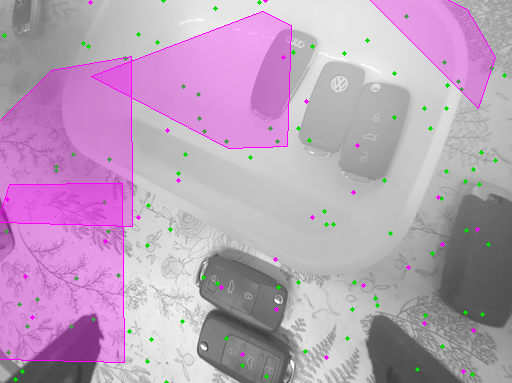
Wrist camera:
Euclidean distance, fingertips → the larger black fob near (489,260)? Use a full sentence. The distance separating the larger black fob near (489,260) from the fingertips is 16.9 centimeters.
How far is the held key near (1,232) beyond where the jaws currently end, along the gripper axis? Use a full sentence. Along where the gripper points, the separation between its tips and the held key near (1,232) is 7.5 centimeters.
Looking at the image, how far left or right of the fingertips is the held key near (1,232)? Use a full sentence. Measured sideways from the fingers, the position of the held key near (1,232) is 14.4 centimeters left.
